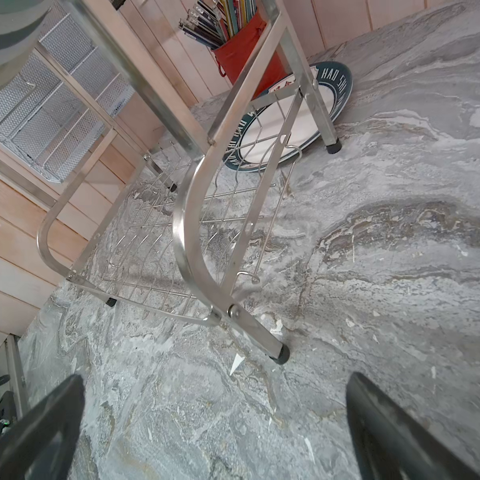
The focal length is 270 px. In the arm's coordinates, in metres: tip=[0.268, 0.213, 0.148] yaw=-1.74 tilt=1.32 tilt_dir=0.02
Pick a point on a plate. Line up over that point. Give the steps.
Plate: pixel (324, 69)
Spot straight below the gripper: (336, 449)
Error right in the picture ≈ 0.127 m, ignoring height (the point only appears left of the landing spot because of the viewpoint)
Error up in the picture ≈ 0.401 m
Picture right, in the arm's axes = (cos(yaw), sin(yaw)) = (cos(-1.74), sin(-1.74)) = (-0.168, -0.986)
Picture up, in the arm's axes = (-sin(yaw), cos(yaw)) = (0.986, -0.168)
Move = error right × picture right + error up × picture up = 0.127 × (-0.168, -0.986) + 0.401 × (0.986, -0.168) = (0.374, -0.193) m
New position = tip + move = (0.268, 0.213) + (0.374, -0.193) = (0.642, 0.020) m
Distance to move = √(0.374² + (-0.193)²) = 0.421 m
Lined up before the move (within 0.02 m)? 0.421 ≥ 0.02, so no
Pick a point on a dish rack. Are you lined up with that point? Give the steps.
Dish rack: pixel (185, 237)
Spot straight below the gripper: (336, 449)
Error right in the picture ≈ -0.015 m
Error up in the picture ≈ 0.077 m
Picture right, in the arm's axes = (cos(yaw), sin(yaw)) = (cos(-1.74), sin(-1.74)) = (-0.168, -0.986)
Picture up, in the arm's axes = (-sin(yaw), cos(yaw)) = (0.986, -0.168)
Move = error right × picture right + error up × picture up = -0.015 × (-0.168, -0.986) + 0.077 × (0.986, -0.168) = (0.078, 0.002) m
New position = tip + move = (0.268, 0.213) + (0.078, 0.002) = (0.346, 0.215) m
Distance to move = √(0.078² + 0.002²) = 0.078 m
Lined up (within 0.02 m)? 0.078 ≥ 0.02, so no
